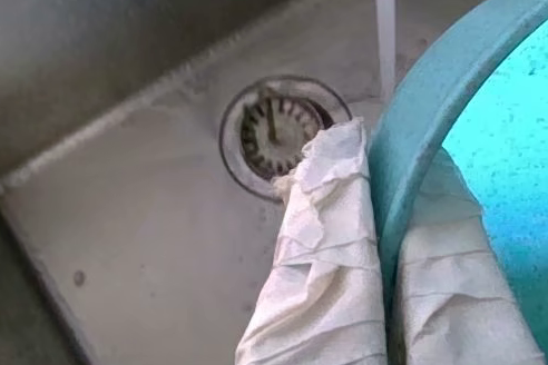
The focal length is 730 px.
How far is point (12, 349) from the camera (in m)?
0.448
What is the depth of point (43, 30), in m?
0.501
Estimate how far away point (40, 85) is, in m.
0.543
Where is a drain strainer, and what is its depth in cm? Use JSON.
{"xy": [282, 109], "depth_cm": 62.7}
